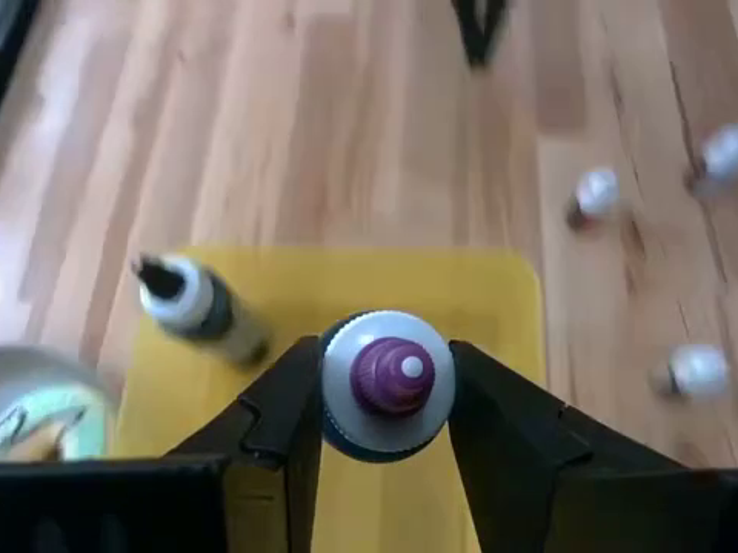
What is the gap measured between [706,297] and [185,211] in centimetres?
31.9

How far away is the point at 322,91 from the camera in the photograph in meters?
0.359

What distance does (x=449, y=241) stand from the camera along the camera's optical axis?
1.000ft

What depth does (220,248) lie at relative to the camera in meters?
0.318

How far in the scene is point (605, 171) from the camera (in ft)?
1.024

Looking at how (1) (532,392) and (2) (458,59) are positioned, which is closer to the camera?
(1) (532,392)

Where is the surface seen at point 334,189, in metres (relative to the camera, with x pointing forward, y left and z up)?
(0.327, 0.023, 0.057)

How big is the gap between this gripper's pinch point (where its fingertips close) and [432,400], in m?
0.019

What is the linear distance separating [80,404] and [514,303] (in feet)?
0.799

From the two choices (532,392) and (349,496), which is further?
(349,496)

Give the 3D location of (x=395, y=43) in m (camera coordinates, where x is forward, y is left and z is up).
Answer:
(0.369, -0.020, 0.172)

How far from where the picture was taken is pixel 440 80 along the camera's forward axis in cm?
35.2

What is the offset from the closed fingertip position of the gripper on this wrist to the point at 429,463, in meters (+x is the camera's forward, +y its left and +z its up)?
(0.148, -0.025, -0.076)

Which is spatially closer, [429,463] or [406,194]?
[429,463]

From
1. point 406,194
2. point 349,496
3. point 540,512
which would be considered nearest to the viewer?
point 540,512

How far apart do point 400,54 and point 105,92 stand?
0.230m

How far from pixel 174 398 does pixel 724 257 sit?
323mm

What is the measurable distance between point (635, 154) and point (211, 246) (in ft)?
0.899

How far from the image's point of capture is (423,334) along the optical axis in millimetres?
97

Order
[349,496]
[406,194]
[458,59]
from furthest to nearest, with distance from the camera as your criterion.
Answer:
[458,59]
[406,194]
[349,496]

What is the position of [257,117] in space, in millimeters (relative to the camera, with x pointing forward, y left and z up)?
(356, 80, 114)

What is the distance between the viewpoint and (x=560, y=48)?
35.2 centimetres

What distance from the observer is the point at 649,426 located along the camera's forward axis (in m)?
0.255

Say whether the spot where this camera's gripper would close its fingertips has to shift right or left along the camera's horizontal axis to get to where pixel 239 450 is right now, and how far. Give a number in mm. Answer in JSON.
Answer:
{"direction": "left", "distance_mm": 22}

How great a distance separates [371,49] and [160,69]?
0.166 meters

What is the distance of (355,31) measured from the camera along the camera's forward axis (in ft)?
1.239

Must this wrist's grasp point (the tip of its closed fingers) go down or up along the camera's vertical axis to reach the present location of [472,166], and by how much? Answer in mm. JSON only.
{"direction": "up", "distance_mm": 91}
